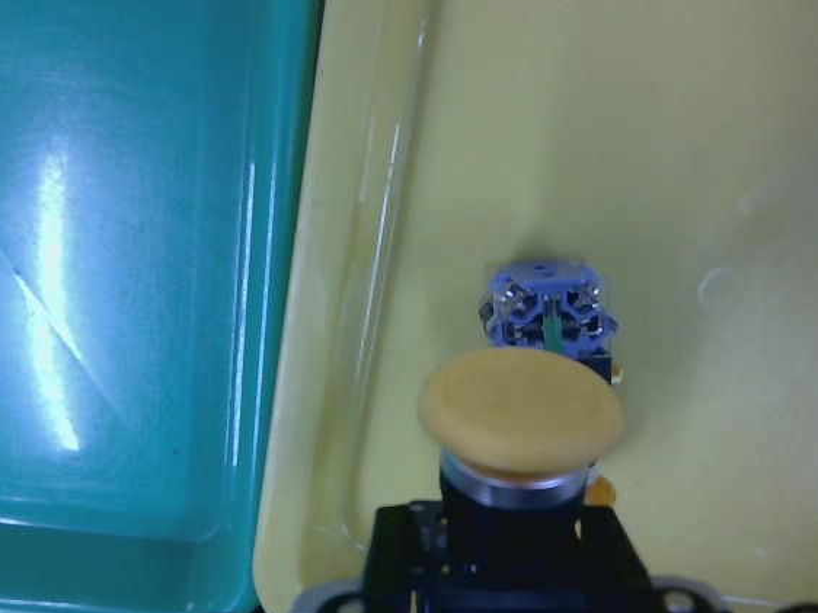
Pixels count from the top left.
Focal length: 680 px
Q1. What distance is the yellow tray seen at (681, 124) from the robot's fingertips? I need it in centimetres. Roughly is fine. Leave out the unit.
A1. 13

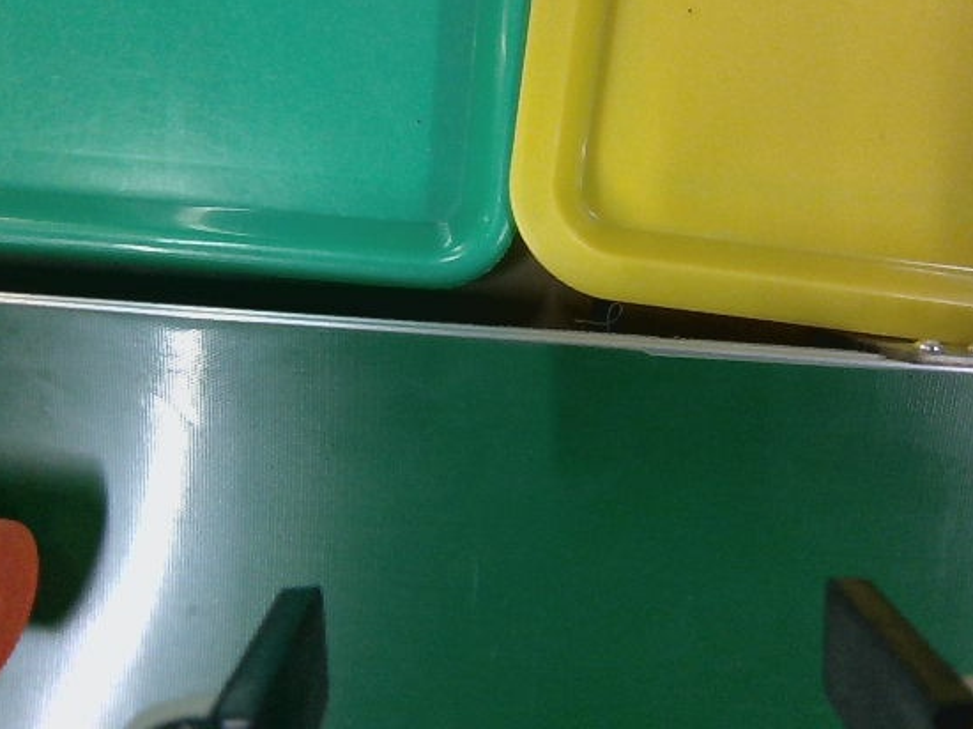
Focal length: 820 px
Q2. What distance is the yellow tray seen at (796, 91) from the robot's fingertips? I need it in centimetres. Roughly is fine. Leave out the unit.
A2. 20

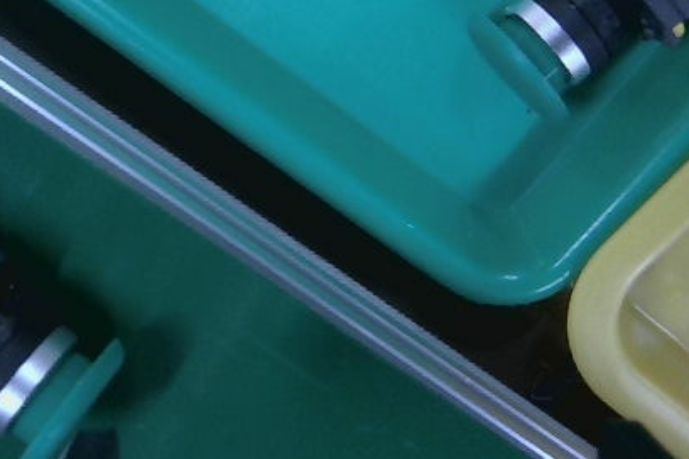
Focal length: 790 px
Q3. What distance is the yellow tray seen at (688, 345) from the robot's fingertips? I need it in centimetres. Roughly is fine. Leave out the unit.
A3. 15

